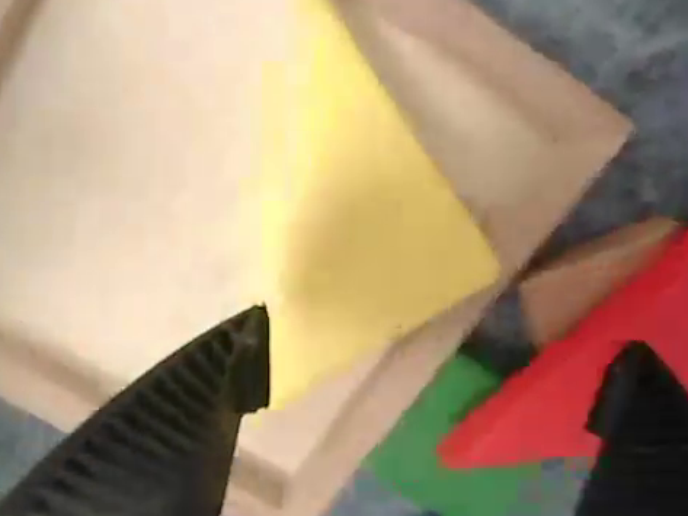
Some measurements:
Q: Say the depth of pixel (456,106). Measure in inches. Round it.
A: about 5 inches
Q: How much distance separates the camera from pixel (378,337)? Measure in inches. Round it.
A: about 6 inches
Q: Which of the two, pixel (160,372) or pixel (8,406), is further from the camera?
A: pixel (8,406)
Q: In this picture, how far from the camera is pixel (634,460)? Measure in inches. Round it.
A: about 4 inches
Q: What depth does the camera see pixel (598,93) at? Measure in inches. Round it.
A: about 5 inches
